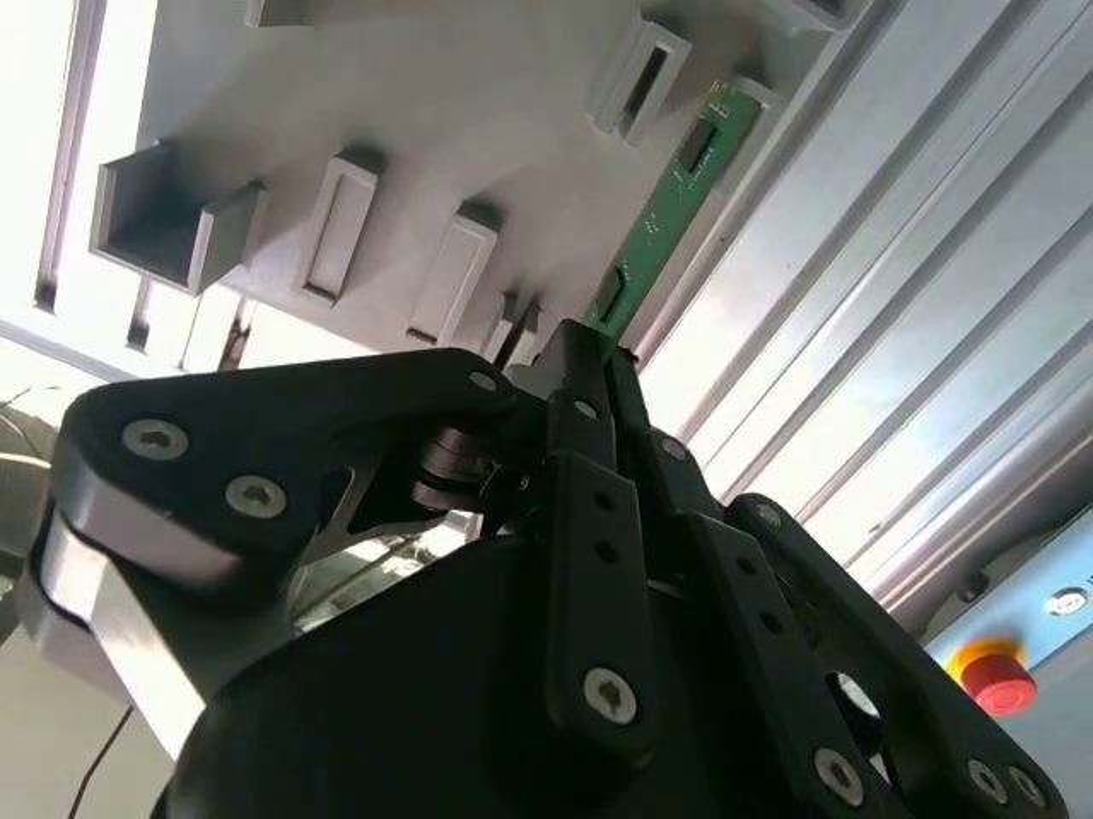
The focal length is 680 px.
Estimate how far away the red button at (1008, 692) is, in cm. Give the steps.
Real span ≈ 3.0 cm
Endpoints: (977, 661), (1025, 709)
Span in the image = √((1025 − 977)² + (709 − 661)²) = 68 px
Depth = focal length × real span / span in the image = 680 × 3.0 / 68 = 30.0 cm
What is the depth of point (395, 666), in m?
0.067
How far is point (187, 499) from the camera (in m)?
0.070
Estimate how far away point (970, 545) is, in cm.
34.3
